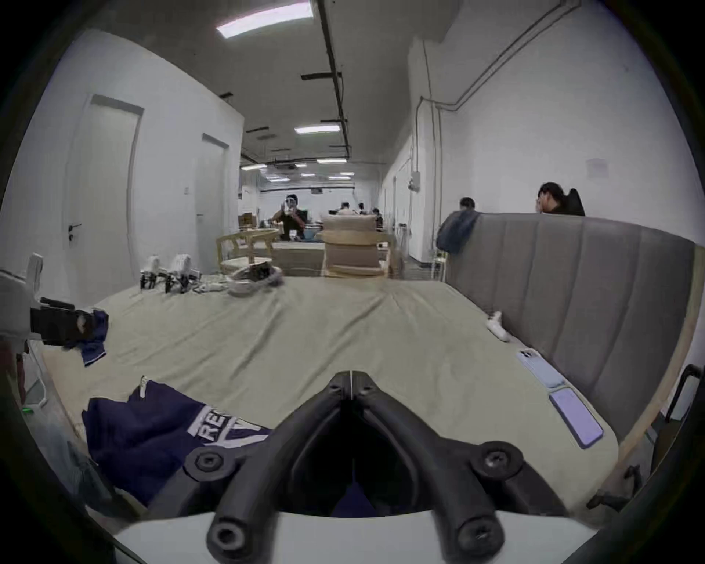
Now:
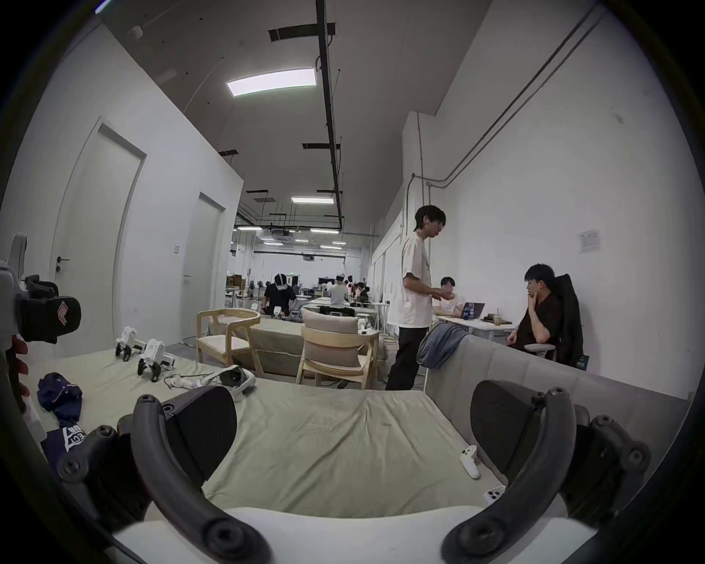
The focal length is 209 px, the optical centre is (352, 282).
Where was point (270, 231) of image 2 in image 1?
[275, 167]
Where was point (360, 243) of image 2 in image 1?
[369, 173]
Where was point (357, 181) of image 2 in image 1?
[362, 108]
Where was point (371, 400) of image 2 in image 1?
[395, 285]
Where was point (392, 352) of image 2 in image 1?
[409, 269]
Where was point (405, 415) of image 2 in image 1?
[428, 293]
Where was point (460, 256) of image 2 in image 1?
[473, 176]
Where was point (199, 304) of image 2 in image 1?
[215, 241]
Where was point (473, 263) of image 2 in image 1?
[486, 183]
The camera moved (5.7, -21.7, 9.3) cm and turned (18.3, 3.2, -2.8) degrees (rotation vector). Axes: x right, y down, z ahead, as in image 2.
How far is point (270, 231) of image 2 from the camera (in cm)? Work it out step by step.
Same point in image 1: (275, 167)
Lens distortion: too large to triangulate
Estimated depth ≈ 803.3 cm
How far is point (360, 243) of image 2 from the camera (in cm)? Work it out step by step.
Same point in image 1: (369, 173)
Lens distortion: too large to triangulate
Estimated depth ≈ 826.2 cm
